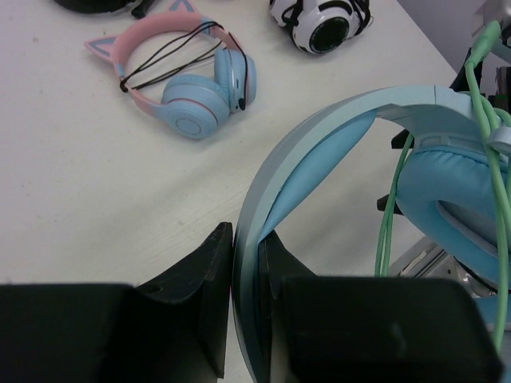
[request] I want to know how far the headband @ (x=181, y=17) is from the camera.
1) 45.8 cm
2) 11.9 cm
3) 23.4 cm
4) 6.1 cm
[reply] 1) 45.8 cm
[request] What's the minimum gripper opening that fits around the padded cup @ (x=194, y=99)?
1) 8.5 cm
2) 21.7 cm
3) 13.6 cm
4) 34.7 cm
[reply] 1) 8.5 cm
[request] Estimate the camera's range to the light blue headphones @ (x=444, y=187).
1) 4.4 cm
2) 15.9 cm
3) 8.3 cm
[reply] 2) 15.9 cm
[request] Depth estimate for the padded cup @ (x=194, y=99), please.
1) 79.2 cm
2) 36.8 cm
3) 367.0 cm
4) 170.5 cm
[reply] 2) 36.8 cm
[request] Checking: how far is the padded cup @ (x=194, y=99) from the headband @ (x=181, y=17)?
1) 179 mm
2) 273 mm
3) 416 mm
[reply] 1) 179 mm
